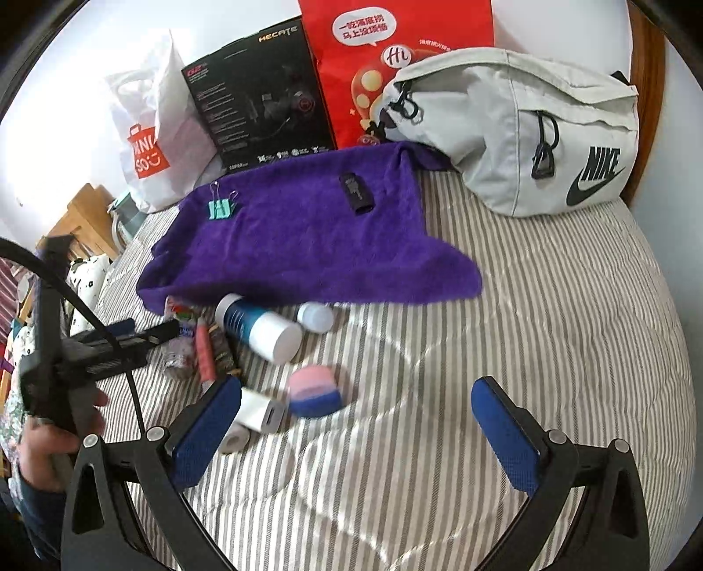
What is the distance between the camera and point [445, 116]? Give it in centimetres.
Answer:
Approximately 21.0 centimetres.
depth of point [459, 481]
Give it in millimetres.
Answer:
Approximately 140 millimetres.
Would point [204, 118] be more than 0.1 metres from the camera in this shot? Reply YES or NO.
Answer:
YES.
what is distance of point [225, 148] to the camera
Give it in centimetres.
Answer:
Approximately 37.4 centimetres.
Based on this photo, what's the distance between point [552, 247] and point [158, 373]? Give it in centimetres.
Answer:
Approximately 44.0 centimetres.
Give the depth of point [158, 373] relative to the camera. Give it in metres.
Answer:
Approximately 0.227 metres.
